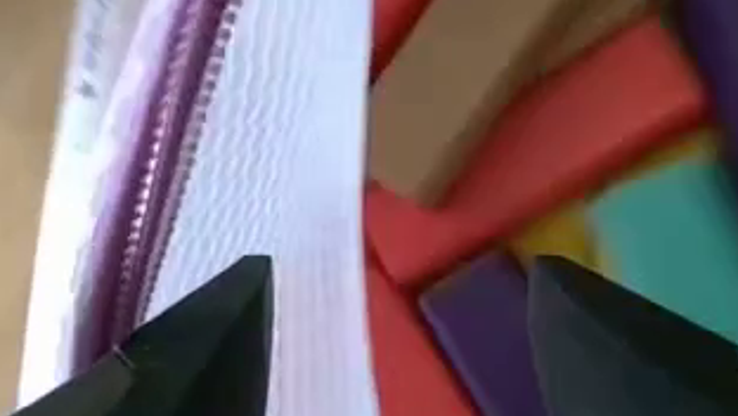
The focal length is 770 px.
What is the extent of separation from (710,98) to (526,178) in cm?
4.2

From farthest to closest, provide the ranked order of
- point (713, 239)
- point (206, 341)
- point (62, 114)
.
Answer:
point (62, 114)
point (713, 239)
point (206, 341)

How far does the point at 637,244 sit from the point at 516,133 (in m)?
0.036

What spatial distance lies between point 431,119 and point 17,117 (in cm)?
16.1

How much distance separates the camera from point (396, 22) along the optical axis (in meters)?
0.187

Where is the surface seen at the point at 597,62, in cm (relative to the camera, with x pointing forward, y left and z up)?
(17.5, -5.1, 3.3)

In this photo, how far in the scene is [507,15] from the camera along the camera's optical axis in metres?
0.174

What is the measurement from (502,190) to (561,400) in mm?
88

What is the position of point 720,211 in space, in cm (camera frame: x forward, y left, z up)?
(16.6, -7.4, 0.0)

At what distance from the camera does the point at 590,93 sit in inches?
6.85

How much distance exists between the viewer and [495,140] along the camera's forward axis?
7.13 inches

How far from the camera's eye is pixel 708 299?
0.539ft

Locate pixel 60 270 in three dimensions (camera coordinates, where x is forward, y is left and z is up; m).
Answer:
(0.246, 0.101, -0.020)

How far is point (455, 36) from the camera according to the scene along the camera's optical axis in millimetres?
178

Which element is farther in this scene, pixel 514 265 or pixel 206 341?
pixel 514 265

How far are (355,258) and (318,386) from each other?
0.034 m

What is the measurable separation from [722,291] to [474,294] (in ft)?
0.170

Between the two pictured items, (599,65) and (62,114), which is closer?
(599,65)

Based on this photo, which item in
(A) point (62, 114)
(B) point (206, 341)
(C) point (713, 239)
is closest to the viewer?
(B) point (206, 341)

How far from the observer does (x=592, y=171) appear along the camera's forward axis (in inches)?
6.85

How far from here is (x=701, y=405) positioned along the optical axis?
6.7 centimetres

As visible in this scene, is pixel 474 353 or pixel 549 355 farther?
pixel 474 353

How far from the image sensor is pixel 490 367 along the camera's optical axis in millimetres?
178
